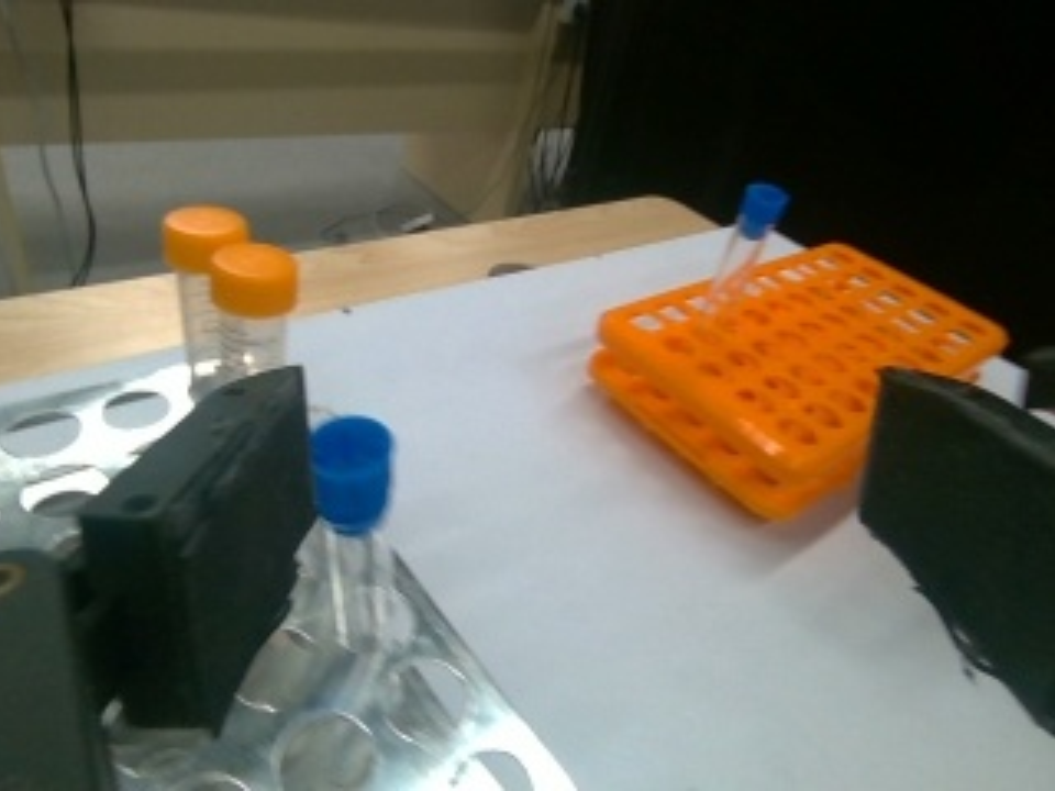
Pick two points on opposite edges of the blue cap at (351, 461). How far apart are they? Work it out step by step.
Actual size ≈ 2.2 cm
Opposite edges: (351, 416), (351, 532)
Size in pixels = 532 − 416 = 116 px
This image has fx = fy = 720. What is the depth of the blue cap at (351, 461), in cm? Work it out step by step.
Depth = focal length × actual size / size in pixels = 720 × 2.2 / 116 = 13.7 cm
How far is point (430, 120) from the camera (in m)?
1.712
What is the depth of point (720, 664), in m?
0.260
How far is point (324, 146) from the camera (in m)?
2.363
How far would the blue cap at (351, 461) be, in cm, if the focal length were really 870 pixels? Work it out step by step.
Depth = focal length × actual size / size in pixels = 870 × 2.2 / 116 = 16.5 cm
